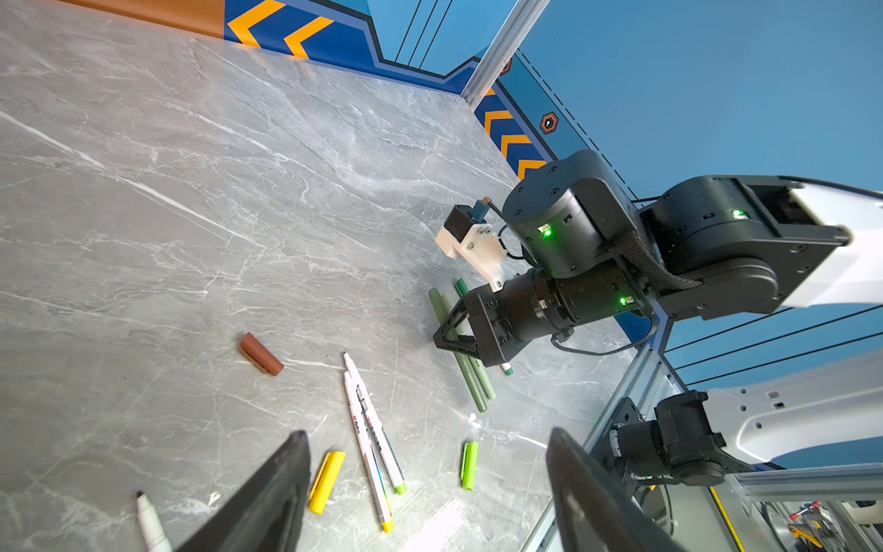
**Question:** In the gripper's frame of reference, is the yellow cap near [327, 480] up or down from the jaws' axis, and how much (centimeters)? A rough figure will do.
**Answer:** 17 centimeters down

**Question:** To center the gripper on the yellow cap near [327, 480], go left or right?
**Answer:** Left

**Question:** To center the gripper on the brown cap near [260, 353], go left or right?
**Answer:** Left

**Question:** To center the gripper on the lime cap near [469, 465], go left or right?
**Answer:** Right

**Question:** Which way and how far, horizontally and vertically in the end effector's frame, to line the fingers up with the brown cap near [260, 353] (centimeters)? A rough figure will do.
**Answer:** 14 centimeters left / 9 centimeters down

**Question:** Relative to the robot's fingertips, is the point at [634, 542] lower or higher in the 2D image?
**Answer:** Lower

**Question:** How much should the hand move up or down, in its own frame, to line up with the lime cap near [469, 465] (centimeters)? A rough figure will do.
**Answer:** 23 centimeters down

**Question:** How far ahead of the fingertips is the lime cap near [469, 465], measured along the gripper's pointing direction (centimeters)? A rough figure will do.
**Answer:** 14 centimeters

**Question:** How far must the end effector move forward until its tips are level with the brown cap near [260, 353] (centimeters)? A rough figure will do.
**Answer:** 15 centimeters

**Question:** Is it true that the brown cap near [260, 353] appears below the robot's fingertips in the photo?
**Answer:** No

